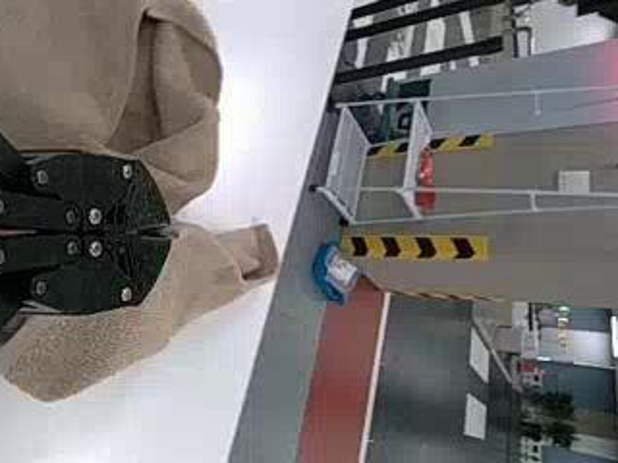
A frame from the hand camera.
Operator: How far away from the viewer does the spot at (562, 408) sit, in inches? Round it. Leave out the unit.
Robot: 472
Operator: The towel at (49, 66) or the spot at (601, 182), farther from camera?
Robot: spot at (601, 182)
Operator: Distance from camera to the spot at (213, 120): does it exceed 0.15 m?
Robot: Yes
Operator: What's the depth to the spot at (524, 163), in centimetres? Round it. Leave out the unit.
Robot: 213
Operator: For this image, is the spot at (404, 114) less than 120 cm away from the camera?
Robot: No
